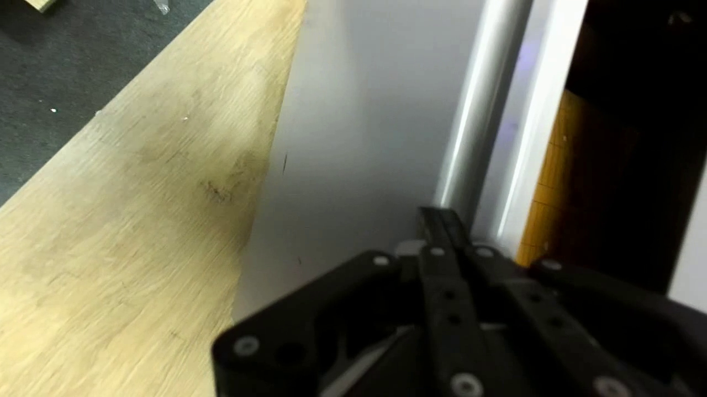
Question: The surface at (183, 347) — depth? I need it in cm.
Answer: 43.6 cm

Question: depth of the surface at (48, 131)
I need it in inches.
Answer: 41.1 in

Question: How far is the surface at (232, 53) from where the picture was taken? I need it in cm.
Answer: 41.4 cm

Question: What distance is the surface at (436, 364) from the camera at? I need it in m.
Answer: 0.074 m

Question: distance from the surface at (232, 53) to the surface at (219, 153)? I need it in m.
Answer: 0.103 m

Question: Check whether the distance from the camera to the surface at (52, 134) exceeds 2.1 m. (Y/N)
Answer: N

